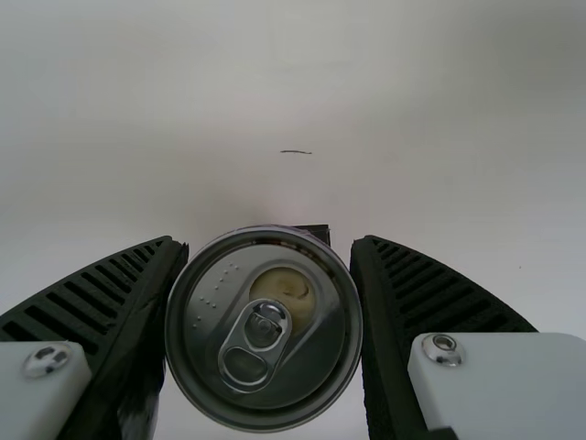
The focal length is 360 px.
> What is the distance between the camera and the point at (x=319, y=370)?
0.100m
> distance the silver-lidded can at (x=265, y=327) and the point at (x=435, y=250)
0.195m
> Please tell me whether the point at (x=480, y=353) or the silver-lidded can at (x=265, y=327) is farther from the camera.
the silver-lidded can at (x=265, y=327)
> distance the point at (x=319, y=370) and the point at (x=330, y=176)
0.181m
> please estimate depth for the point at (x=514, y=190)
0.267m
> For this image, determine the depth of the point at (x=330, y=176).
0.265m
